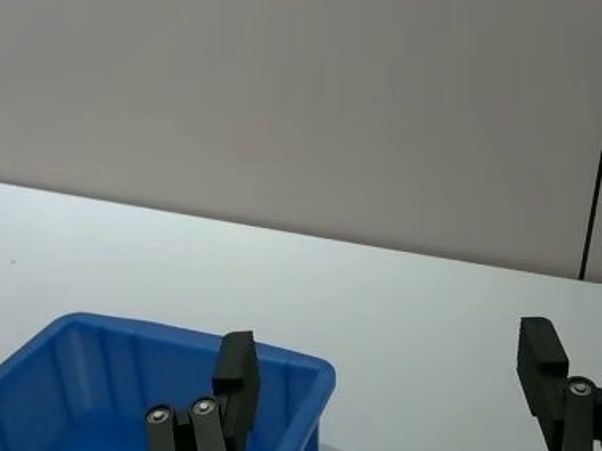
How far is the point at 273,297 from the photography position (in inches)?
21.00

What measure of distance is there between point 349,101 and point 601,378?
0.31 meters

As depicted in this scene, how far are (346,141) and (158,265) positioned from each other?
203 millimetres

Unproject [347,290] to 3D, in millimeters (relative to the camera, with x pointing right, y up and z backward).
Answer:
(41, -55, -538)

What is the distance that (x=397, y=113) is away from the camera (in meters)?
0.55

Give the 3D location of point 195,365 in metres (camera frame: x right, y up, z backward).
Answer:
(-0.060, -0.080, -0.378)

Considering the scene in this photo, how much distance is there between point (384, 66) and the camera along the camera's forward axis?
0.53 metres

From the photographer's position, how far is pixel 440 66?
0.52 metres

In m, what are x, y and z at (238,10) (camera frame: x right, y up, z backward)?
(-0.056, 0.193, -0.558)

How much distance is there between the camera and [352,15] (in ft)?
1.73

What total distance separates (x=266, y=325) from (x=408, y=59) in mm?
250

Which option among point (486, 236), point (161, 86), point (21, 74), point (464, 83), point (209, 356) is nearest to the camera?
point (209, 356)

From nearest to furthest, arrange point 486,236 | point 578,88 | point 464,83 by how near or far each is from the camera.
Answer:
point 578,88 → point 464,83 → point 486,236

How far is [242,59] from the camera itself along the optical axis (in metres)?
0.57

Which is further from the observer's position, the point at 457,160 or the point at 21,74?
the point at 21,74

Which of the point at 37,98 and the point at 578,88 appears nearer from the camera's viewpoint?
the point at 578,88

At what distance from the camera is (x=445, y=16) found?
49.8 cm

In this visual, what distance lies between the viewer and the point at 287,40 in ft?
1.82

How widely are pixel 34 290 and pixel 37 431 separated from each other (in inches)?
7.76

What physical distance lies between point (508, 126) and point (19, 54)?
1.617 ft

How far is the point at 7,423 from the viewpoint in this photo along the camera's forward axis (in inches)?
14.16

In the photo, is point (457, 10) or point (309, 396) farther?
point (457, 10)

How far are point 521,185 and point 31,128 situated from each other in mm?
515
